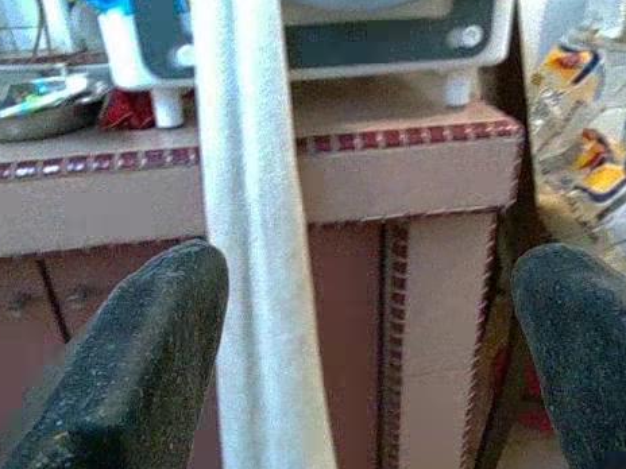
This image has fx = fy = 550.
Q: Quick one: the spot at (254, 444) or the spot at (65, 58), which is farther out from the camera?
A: the spot at (65, 58)
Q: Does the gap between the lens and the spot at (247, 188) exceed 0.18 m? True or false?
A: true
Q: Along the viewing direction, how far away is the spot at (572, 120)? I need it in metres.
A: approx. 0.757 m
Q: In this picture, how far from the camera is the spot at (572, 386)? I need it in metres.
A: approx. 0.081 m
